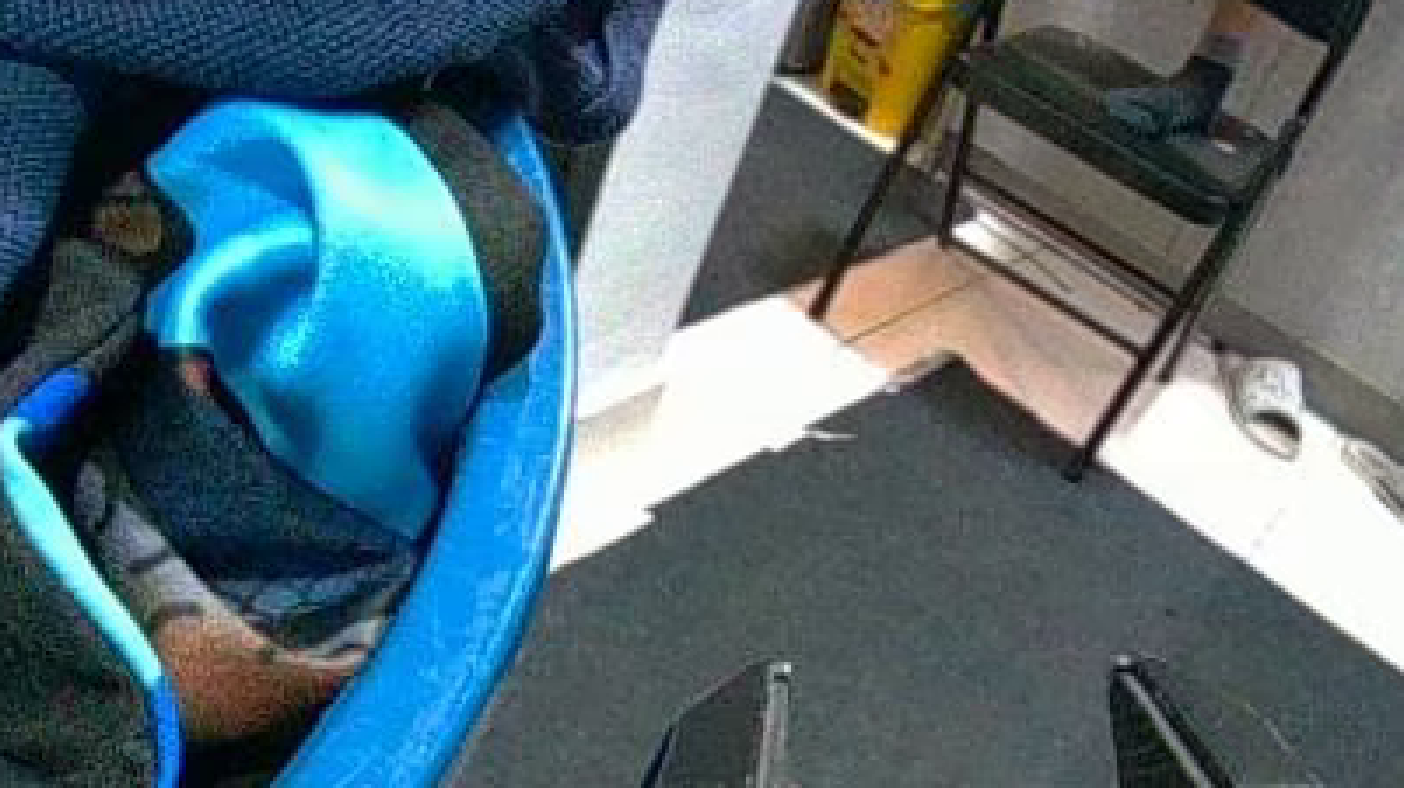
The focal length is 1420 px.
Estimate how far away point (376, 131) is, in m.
0.17
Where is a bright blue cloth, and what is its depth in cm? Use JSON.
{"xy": [330, 299], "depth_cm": 15.9}
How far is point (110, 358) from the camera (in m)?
0.15
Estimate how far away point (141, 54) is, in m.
0.16
